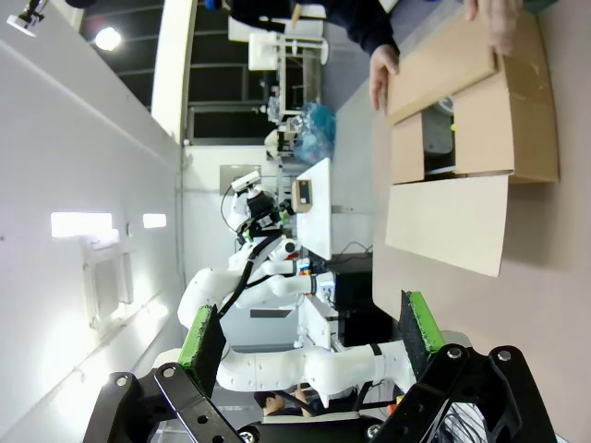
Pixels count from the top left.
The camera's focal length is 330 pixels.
Along the optical axis, the spot at pixel column 87, row 297 lies beyond the spot at pixel column 185, row 384 by 6.8 feet.
In this photo, of the spot at pixel column 343, row 65 and the spot at pixel column 166, row 255, the one closer to the camera is the spot at pixel column 343, row 65.
The segment joining the spot at pixel column 138, row 71 and the spot at pixel column 343, row 65 has a length of 9.2 feet.
The nearer to the camera, of the spot at pixel column 415, row 423 and the spot at pixel column 283, row 57, is the spot at pixel column 415, row 423.
The spot at pixel column 138, row 71 lies at roughly 13.2 feet from the camera.
